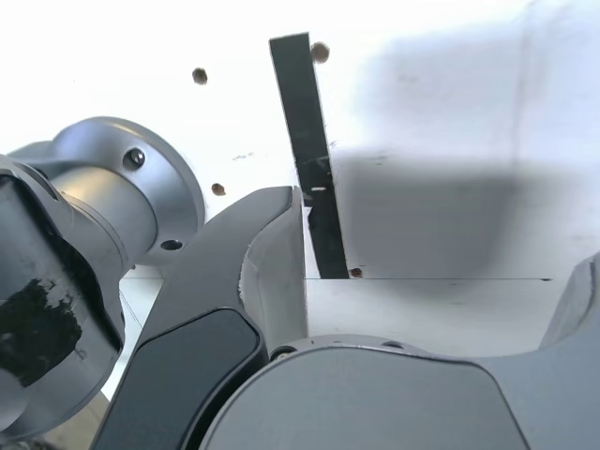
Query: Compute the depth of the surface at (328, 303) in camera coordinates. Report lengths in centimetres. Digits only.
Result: 26.4
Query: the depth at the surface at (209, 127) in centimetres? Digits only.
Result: 20.8
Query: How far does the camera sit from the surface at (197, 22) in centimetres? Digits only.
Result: 17.8
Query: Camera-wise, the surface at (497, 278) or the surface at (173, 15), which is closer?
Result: surface at (173, 15)
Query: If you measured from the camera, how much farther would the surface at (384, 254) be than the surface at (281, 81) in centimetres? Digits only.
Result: 4.5
